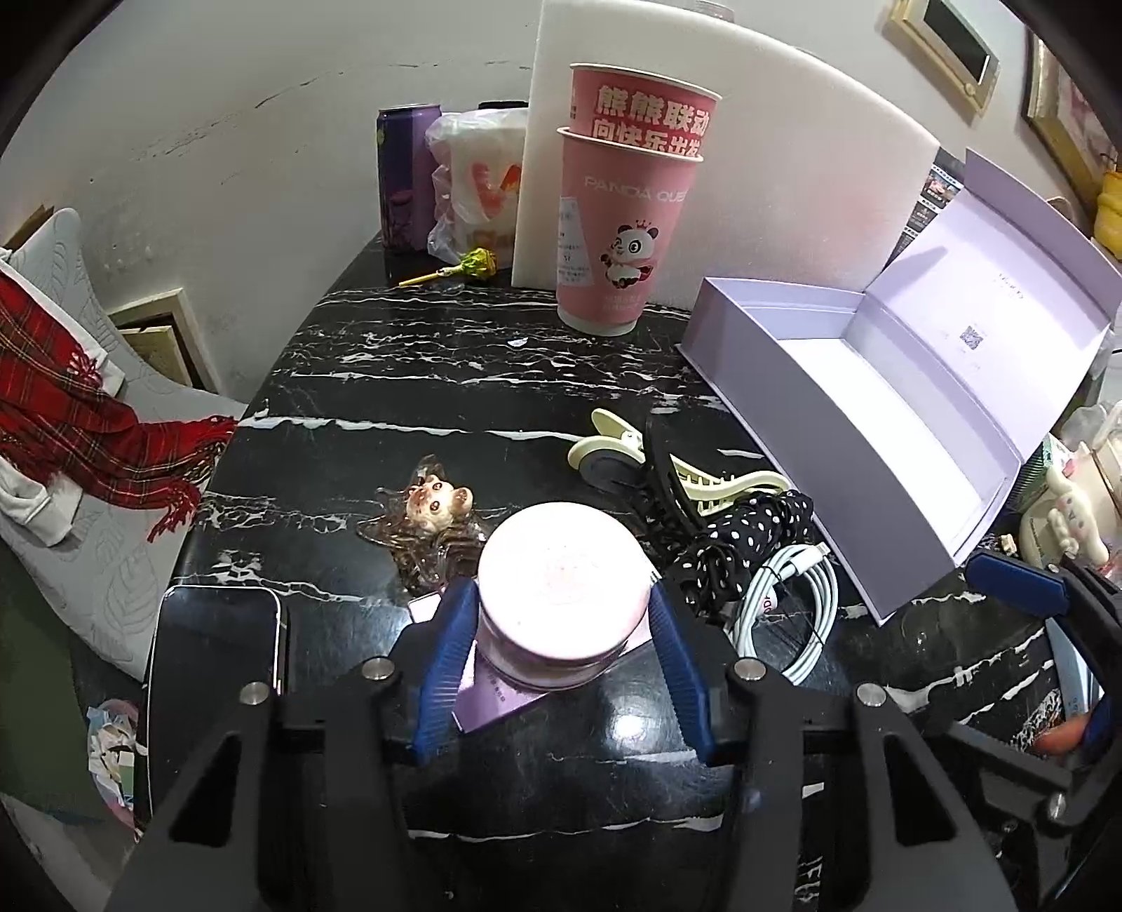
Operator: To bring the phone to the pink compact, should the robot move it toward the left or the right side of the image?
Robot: right
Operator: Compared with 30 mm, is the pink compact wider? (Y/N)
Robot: Y
